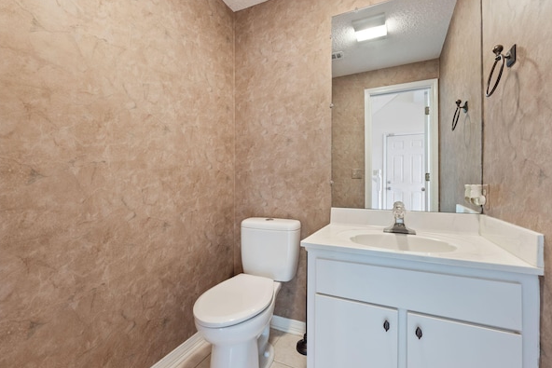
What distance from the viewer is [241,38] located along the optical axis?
1.89 m

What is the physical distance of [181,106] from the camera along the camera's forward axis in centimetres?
146

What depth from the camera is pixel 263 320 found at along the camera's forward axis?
116 cm

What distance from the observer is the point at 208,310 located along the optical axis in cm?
111

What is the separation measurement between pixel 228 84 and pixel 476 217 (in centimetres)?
178

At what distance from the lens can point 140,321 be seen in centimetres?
121

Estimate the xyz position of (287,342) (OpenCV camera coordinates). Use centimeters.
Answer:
(8, 107, 160)

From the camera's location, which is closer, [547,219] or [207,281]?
[547,219]

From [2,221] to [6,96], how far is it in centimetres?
41

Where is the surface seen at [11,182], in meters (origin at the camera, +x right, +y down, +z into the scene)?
(-0.88, 0.00, 0.80)

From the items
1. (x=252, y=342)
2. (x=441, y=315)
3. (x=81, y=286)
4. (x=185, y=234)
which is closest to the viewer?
(x=441, y=315)

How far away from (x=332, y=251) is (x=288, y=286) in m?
0.88

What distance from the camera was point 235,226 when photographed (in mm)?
1892

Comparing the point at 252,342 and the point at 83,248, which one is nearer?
the point at 83,248

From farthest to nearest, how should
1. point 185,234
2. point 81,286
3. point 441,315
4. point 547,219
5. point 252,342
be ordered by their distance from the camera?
1. point 185,234
2. point 252,342
3. point 81,286
4. point 441,315
5. point 547,219

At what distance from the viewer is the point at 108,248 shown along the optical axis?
3.55ft

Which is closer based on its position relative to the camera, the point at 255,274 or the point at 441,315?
the point at 441,315

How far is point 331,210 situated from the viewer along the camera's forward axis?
1.57m

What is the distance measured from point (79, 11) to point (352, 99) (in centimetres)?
141

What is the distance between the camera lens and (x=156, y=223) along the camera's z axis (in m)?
1.30

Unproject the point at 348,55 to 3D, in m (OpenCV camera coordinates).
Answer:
(0.46, -0.82, 1.56)

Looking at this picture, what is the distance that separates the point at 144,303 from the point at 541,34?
1866mm

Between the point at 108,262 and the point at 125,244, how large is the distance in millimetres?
99
